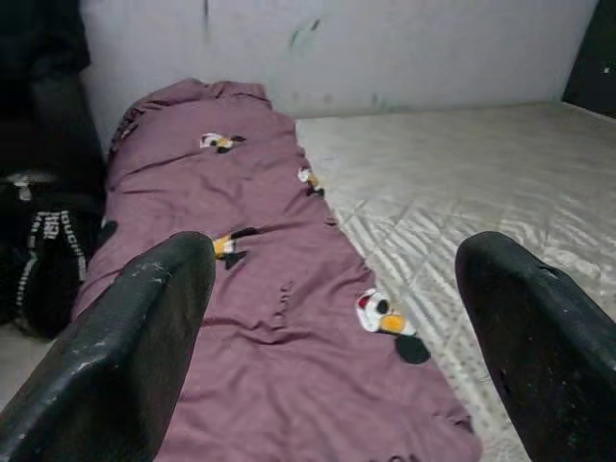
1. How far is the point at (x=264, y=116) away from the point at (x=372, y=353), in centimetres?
84.0
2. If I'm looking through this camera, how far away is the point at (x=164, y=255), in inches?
3.1
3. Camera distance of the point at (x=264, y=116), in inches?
45.3
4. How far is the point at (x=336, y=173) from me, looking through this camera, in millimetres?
994
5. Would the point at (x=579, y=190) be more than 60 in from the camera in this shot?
no
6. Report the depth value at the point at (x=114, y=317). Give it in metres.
0.062
